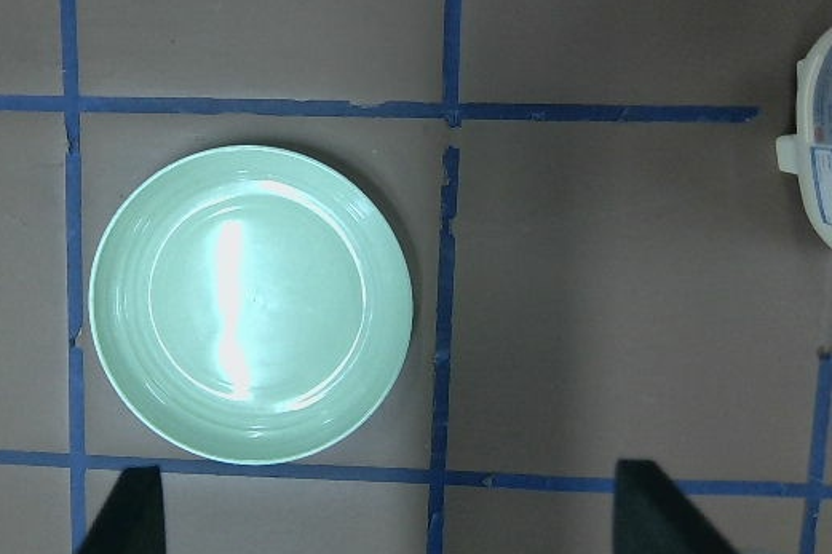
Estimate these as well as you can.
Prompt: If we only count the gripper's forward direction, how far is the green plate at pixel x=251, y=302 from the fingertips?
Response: 32.1 cm

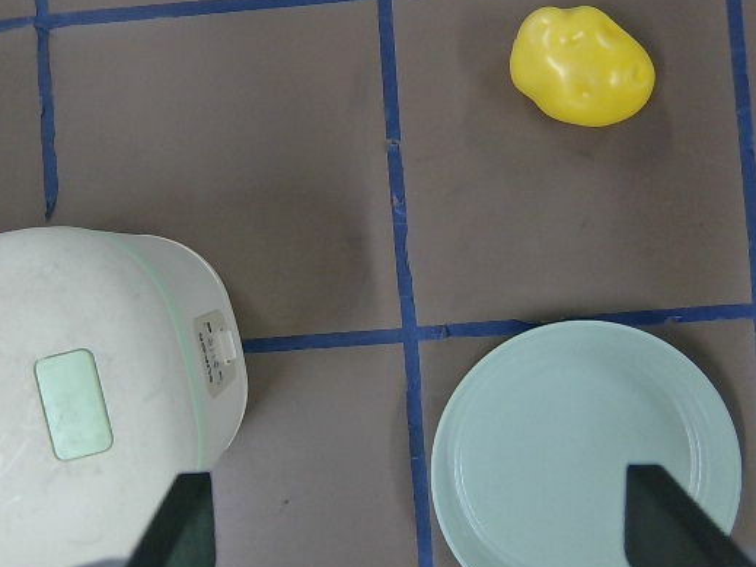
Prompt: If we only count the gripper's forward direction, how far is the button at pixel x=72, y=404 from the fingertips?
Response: 12.6 cm

